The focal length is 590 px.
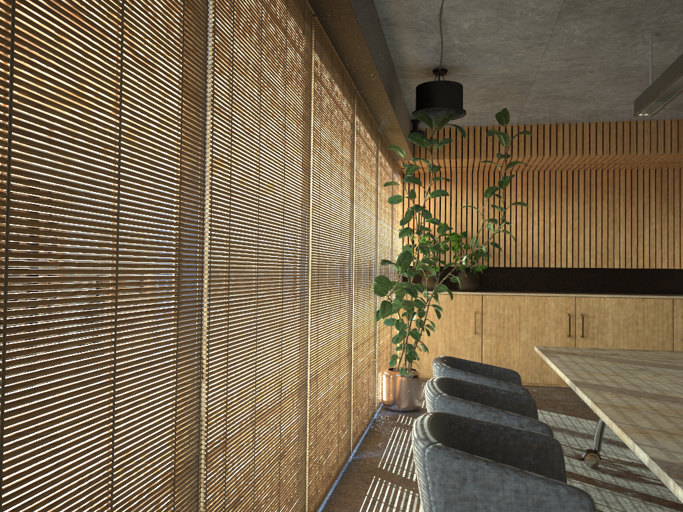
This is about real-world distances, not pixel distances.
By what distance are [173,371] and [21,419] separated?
0.65 metres

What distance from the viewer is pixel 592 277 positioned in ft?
28.8

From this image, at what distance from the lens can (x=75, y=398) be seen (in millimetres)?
1358

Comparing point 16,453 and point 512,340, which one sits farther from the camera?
point 512,340

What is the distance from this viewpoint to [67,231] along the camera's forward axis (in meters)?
5.69

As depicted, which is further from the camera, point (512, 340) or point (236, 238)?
point (512, 340)

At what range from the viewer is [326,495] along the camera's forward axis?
3956mm

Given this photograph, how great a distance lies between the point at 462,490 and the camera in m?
2.07

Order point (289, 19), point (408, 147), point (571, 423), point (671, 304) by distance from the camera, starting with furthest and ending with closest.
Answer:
1. point (671, 304)
2. point (408, 147)
3. point (571, 423)
4. point (289, 19)

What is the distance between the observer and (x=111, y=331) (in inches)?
58.8

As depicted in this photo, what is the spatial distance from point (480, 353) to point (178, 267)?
276 inches

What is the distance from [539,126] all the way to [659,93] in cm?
338

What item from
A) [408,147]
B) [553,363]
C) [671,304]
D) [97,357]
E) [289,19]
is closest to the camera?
[97,357]

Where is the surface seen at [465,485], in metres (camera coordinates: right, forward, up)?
(0.43, 2.07, -0.80)

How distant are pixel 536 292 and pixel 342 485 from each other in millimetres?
5390

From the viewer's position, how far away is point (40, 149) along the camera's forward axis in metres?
1.24

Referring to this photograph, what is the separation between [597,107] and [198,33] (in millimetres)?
6111

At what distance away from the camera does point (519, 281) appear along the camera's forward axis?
29.4 ft

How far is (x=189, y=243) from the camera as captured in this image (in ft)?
6.30

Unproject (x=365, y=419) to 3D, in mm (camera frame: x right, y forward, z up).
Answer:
(231, 5620, -1556)

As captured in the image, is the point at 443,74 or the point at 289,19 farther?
the point at 443,74

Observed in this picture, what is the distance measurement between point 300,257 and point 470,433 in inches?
50.7

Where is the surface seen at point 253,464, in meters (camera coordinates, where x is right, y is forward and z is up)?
(-0.38, 2.56, -0.90)
